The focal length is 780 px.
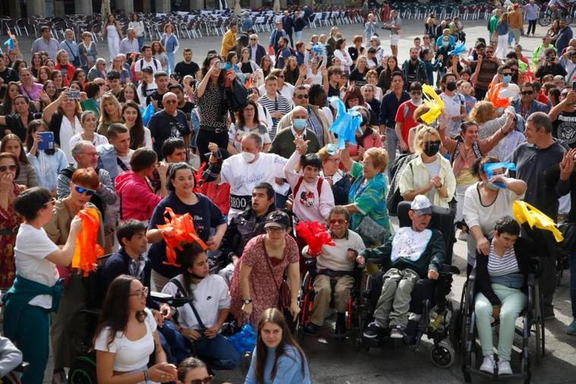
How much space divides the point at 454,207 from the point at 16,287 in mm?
4639

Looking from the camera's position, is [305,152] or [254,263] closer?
[254,263]

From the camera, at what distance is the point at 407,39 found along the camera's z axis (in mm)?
36000

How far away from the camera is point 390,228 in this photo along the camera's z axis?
7.69 metres

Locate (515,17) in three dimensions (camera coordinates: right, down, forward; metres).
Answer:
(7.83, -6.01, 26.89)

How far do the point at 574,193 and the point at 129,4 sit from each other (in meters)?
36.3

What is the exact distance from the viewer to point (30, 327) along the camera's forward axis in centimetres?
552

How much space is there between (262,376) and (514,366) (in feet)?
7.84

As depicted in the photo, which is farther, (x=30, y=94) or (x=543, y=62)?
(x=543, y=62)

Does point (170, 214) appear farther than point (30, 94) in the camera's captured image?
No

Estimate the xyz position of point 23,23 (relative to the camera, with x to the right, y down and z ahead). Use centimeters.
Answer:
(-1144, -729, 3378)

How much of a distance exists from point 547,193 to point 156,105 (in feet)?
20.6

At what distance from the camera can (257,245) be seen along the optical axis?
650 centimetres

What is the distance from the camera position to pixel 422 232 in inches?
271

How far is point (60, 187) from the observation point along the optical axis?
275 inches

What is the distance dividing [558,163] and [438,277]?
1.84 metres

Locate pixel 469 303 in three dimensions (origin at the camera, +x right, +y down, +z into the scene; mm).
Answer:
(1484, 911, 6375)

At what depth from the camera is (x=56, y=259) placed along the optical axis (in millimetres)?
5500

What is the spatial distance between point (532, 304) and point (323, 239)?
183 centimetres

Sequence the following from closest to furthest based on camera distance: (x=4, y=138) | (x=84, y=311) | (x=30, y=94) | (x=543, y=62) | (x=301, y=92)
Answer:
(x=84, y=311), (x=4, y=138), (x=301, y=92), (x=30, y=94), (x=543, y=62)

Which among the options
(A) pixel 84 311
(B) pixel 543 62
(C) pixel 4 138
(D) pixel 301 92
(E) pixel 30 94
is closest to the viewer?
(A) pixel 84 311

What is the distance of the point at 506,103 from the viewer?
33.6 feet

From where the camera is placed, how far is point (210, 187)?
7.73 meters
